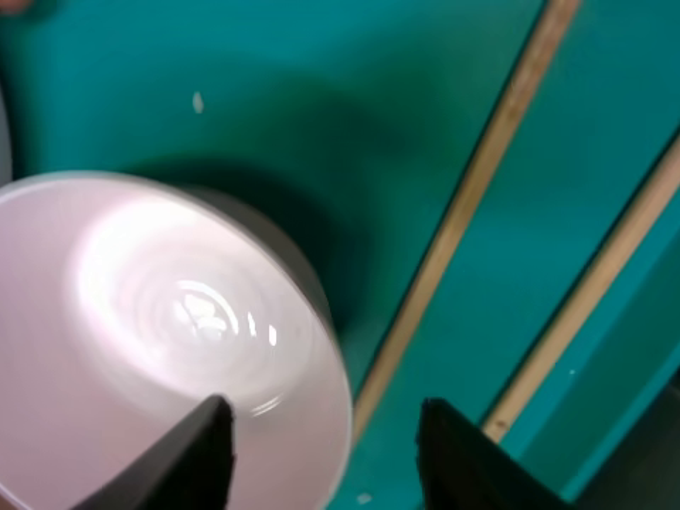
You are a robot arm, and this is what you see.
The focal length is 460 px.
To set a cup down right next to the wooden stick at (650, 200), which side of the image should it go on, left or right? right
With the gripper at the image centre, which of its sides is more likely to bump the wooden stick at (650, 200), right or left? right
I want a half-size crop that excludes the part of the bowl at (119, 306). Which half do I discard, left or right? left
